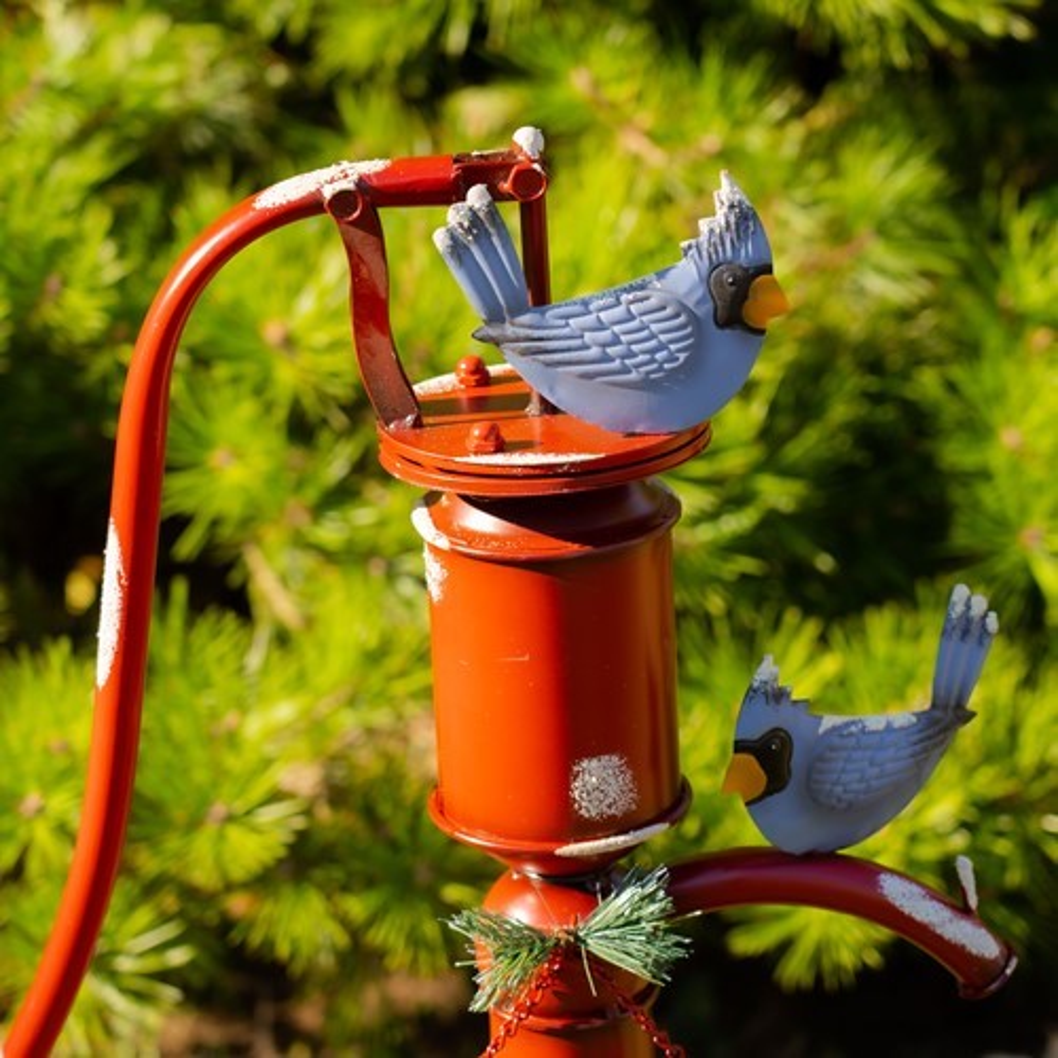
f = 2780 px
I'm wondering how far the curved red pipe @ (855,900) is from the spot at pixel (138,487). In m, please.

0.359 metres

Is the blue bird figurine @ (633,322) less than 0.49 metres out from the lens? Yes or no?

no

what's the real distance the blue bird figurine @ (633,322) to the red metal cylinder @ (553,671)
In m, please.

0.147 metres

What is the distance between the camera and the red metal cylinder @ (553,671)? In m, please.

1.140 metres

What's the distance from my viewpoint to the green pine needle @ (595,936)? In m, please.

1.150 metres

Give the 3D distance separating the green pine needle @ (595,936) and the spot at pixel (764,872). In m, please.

0.101 metres

